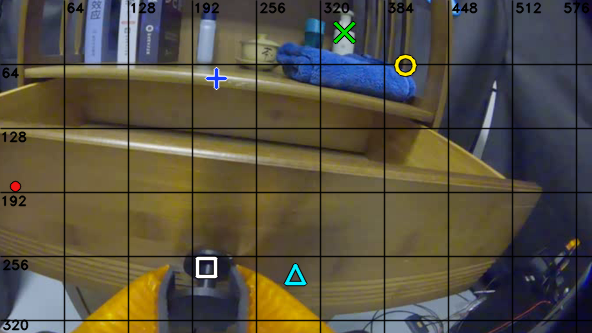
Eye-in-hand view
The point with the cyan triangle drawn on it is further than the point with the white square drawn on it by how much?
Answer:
Depth difference is 25 mm.
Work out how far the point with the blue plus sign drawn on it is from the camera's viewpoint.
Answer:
It's about 281 mm away.
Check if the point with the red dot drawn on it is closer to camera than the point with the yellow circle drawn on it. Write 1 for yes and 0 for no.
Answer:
1
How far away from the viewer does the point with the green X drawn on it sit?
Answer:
Maybe 539 mm.
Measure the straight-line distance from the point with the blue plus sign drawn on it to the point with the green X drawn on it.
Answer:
Approximately 386 mm.
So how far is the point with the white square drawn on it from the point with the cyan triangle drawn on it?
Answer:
I get 54 mm.
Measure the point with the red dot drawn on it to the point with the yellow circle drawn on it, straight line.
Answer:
About 510 mm, straight-line.
